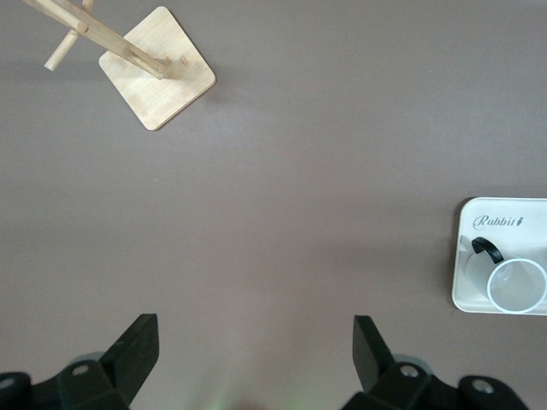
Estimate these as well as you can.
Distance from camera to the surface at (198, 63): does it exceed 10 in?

yes

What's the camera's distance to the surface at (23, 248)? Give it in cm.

67.3 cm

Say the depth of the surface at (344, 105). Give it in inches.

23.3 in

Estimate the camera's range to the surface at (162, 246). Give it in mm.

654 mm

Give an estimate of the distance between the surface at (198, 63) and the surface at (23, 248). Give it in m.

0.518 m

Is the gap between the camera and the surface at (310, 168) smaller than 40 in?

yes

